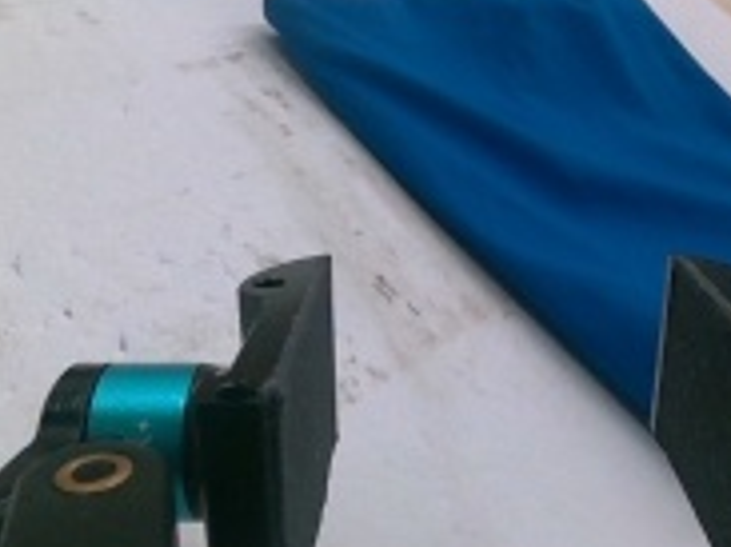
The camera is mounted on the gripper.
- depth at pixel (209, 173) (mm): 247
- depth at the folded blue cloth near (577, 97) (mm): 346
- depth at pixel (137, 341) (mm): 198
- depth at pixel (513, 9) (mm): 353
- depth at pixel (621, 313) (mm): 259
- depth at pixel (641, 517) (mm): 216
